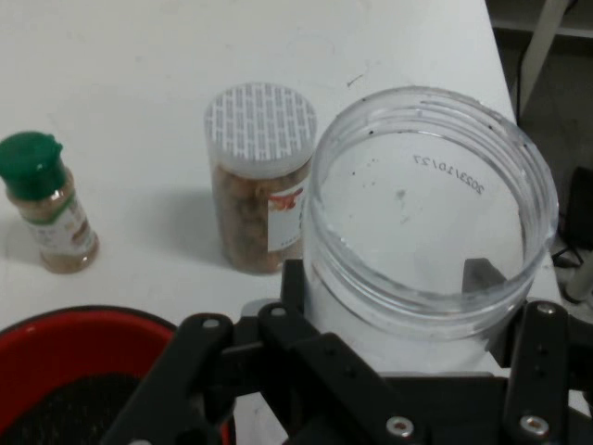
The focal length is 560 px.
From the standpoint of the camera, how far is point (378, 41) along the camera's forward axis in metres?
0.563

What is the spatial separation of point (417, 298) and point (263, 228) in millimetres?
217

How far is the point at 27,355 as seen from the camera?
0.989 feet

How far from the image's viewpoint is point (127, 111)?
0.487 metres

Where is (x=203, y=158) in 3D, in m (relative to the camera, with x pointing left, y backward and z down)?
(0.077, -0.457, -0.052)

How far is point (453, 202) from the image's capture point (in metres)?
0.184

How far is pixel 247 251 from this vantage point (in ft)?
1.220

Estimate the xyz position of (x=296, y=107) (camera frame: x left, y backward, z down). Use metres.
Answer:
(0.000, -0.323, -0.066)

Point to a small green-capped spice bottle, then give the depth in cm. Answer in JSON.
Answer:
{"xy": [44, 203], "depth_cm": 33.1}

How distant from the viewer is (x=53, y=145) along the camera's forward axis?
1.064 ft

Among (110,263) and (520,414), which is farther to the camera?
(110,263)

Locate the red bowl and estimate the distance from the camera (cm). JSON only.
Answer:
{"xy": [64, 356], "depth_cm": 31.2}

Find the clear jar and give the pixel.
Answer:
(431, 241)

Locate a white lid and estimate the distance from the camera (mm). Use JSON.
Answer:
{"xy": [260, 125], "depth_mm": 315}

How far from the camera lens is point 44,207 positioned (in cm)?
33.3

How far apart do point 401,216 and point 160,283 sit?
23.8 centimetres

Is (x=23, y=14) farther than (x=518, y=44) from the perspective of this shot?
No

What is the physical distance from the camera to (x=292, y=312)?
0.144 meters

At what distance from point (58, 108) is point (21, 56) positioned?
88 millimetres

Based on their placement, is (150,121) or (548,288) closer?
(548,288)

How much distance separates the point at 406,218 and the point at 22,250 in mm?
309
